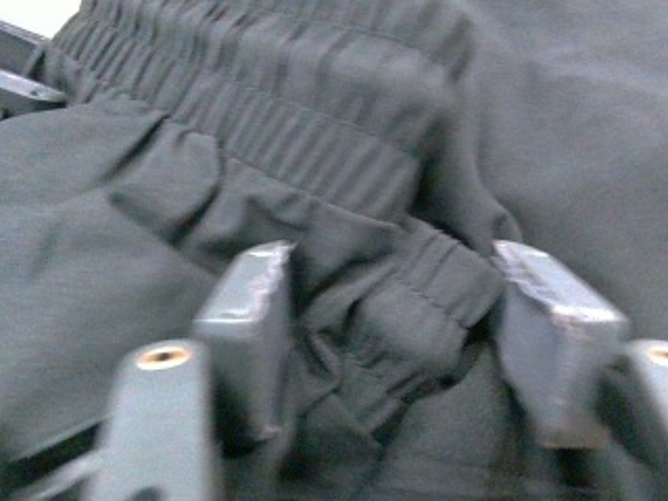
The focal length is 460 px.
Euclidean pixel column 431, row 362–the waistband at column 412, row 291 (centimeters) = 1.6
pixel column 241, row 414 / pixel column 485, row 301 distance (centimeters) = 5.2
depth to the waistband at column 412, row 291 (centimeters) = 9.8
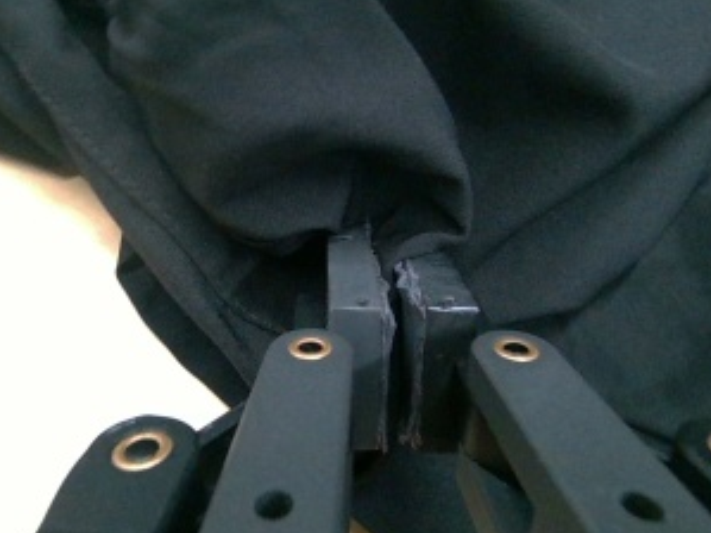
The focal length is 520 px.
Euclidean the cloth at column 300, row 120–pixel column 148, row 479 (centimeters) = 6.5
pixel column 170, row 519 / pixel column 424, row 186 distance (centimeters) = 7.7
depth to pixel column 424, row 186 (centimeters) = 10.6
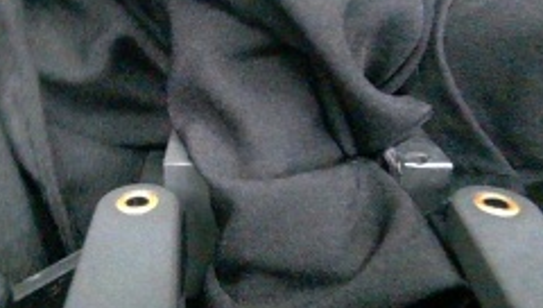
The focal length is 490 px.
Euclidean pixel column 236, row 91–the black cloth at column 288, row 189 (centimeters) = 2.0
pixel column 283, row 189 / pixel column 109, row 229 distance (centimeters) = 2.9
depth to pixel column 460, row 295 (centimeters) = 7.4
